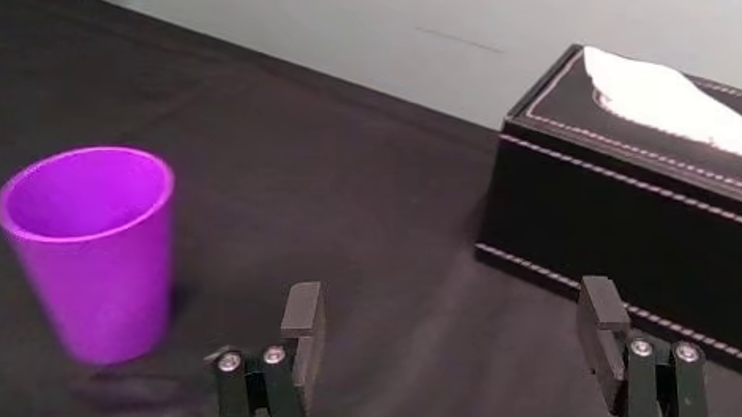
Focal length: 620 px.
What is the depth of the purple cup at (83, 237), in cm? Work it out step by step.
Actual size: about 9.4 cm
Endpoints: (83, 149), (83, 360)
Apparent size = 360 - 149 = 211 px
Depth = focal length * actual size / apparent size = 620 * 9.4 / 211 = 27.6 cm
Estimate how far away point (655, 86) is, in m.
0.331
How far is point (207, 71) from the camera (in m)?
0.525
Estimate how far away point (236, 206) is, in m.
0.380
